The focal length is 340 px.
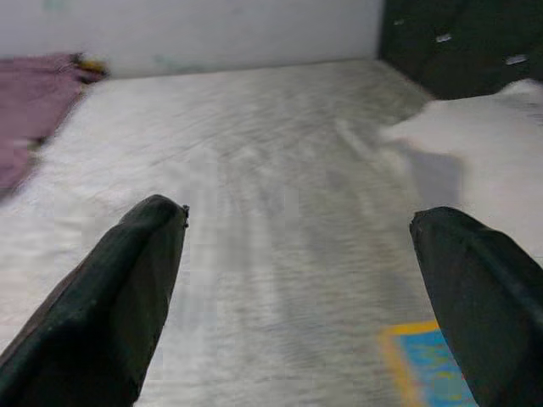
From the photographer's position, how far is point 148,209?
0.279 feet

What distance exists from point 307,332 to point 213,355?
0.402ft

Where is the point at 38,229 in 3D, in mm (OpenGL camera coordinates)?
(-434, -53, -632)

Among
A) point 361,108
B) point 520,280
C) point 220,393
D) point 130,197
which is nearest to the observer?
point 520,280

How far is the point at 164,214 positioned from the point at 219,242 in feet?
1.67

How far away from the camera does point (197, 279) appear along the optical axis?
52.5 centimetres

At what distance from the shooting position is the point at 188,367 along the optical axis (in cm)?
41.7

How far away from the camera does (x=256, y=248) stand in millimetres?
572

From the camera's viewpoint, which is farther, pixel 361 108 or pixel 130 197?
pixel 361 108

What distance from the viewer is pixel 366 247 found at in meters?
0.57

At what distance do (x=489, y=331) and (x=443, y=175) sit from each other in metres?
0.54

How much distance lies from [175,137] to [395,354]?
2.366 feet

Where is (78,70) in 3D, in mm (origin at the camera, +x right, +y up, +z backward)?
(-694, 459, -1216)

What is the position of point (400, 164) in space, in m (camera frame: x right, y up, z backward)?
(0.240, 0.070, -0.662)

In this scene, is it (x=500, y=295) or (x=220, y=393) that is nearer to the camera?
(x=500, y=295)

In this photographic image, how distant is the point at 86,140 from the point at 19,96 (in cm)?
41.1

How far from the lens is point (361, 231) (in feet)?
1.97

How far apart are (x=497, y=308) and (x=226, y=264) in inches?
19.65

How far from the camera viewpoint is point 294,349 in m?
0.43

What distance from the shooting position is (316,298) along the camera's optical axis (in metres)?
0.49

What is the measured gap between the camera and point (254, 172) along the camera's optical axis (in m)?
0.76

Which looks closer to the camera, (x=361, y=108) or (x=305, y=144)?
(x=305, y=144)

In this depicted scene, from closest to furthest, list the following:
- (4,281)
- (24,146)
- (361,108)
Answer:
(4,281) → (24,146) → (361,108)
